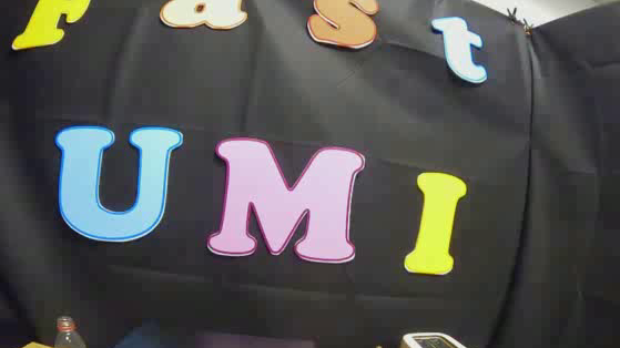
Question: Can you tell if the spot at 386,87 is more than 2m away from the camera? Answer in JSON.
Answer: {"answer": false}

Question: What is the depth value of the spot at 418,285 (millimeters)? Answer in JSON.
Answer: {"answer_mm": 884}

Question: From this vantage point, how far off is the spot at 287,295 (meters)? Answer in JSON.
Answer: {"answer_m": 0.800}

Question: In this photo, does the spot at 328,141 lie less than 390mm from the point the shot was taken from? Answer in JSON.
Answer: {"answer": false}

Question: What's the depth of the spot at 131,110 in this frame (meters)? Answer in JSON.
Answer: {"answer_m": 0.806}

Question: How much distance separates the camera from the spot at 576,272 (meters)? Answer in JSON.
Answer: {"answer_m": 0.858}

